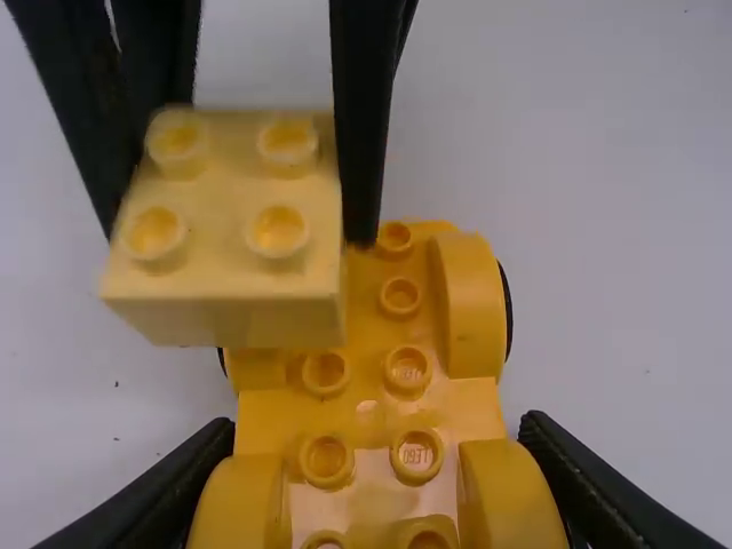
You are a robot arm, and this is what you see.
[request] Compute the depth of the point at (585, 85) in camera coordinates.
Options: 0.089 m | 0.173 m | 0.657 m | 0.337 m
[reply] 0.173 m
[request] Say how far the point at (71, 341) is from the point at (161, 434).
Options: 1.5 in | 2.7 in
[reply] 1.5 in
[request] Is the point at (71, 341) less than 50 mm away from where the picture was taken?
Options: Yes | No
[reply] No
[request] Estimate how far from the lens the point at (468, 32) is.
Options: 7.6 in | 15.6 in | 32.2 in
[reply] 7.6 in
